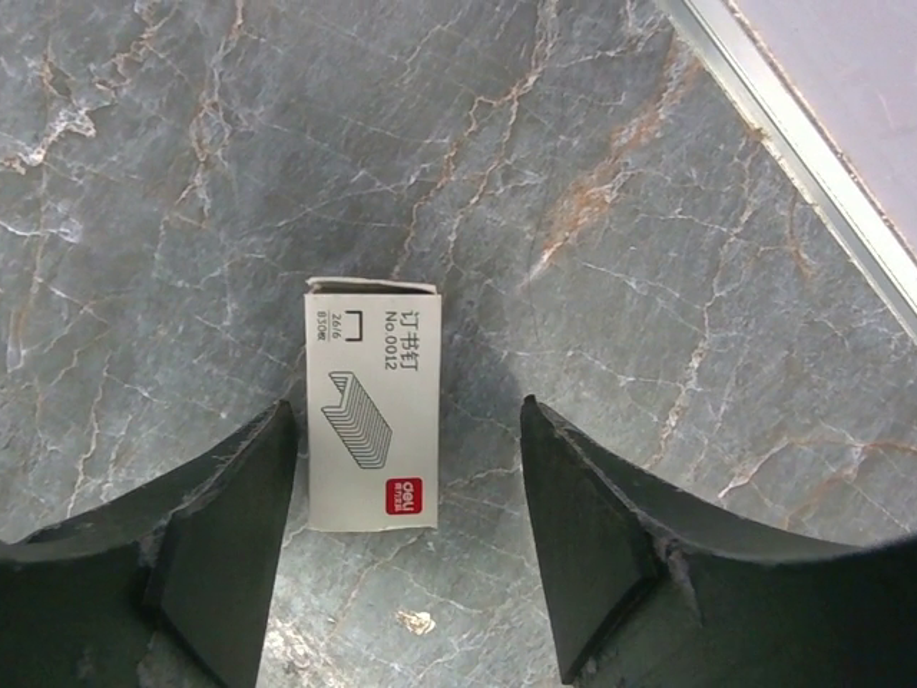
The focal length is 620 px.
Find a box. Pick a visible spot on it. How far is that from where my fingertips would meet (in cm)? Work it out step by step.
Where the fingertips would meet: pixel (407, 416), depth ≈ 15.0 cm
Box: pixel (373, 316), depth ≈ 13.9 cm
Forward = object depth − fingertip depth = 13.9 − 15.0 = -1.1 cm
Right of the fingertips ≈ -0.7 cm
Down from the fingertips ≈ -2.3 cm
Straight-line distance = √(forward² + right² + down²) = √((-1.1)² + (-0.7)² + (-2.3)²) = 2.6 cm
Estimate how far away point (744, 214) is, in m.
0.160
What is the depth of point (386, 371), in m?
0.140
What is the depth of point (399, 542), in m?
0.160
